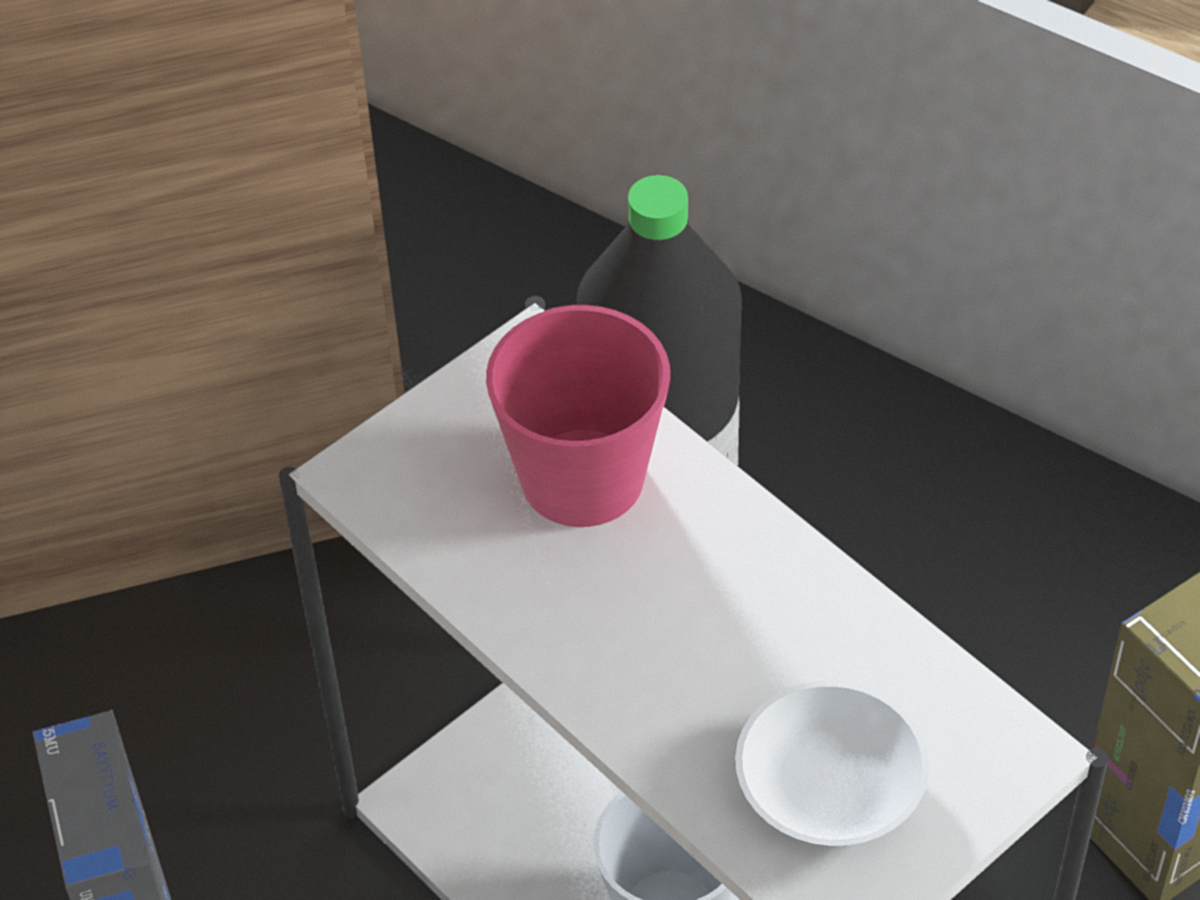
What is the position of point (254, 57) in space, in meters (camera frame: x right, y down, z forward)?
(-0.170, -0.193, 1.293)

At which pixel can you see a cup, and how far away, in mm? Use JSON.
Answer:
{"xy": [579, 399], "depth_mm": 1236}

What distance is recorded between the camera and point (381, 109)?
6.052 ft

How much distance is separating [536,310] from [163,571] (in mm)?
387

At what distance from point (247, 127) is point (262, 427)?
0.765ft

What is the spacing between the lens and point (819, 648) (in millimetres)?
1172

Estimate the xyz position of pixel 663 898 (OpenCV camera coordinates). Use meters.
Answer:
(0.034, 0.243, 1.424)

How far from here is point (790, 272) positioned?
1697 millimetres

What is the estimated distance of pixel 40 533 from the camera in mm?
1520

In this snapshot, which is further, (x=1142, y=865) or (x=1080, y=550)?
(x=1080, y=550)

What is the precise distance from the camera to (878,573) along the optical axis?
5.163ft

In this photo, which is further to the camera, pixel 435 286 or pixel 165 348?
pixel 435 286

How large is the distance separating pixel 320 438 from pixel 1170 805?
52.2cm

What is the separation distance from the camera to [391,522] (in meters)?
1.222

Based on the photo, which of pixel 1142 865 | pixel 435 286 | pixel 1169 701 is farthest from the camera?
pixel 435 286

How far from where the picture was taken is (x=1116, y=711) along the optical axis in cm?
136.1

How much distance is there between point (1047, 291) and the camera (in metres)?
1.563

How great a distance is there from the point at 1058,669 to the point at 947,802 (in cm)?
42.4
